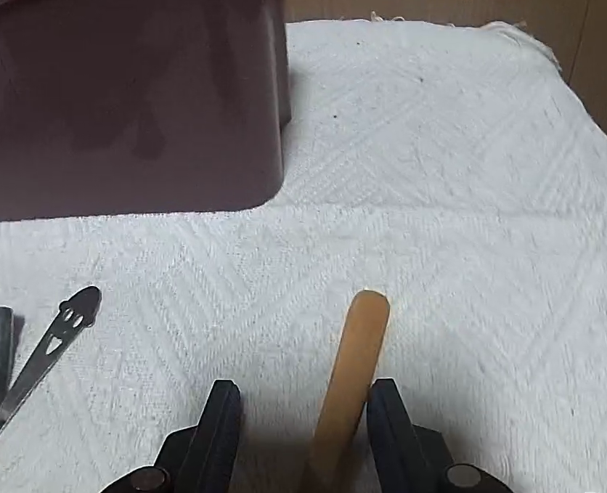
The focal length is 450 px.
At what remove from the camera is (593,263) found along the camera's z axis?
0.483 feet

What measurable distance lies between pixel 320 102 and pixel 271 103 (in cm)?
8.1

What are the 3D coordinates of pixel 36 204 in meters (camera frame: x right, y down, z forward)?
(-0.122, -0.021, 0.179)

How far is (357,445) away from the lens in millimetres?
116

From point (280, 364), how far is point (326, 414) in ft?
0.072

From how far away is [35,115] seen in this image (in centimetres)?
14.2

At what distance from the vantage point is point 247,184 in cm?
17.0

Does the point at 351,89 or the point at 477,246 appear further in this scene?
the point at 351,89

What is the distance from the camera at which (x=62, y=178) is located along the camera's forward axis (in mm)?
166

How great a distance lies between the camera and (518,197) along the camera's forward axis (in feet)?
0.569

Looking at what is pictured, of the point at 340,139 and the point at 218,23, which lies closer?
the point at 218,23

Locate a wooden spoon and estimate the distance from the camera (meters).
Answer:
(353, 368), 0.129 meters

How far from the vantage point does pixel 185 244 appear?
0.169m

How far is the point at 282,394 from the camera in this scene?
0.128 metres

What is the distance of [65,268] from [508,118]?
223mm

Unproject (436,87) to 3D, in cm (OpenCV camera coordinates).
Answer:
(7.4, -9.1, 23.4)

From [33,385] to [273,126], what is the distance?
12.8cm

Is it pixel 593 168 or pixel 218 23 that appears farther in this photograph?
pixel 593 168
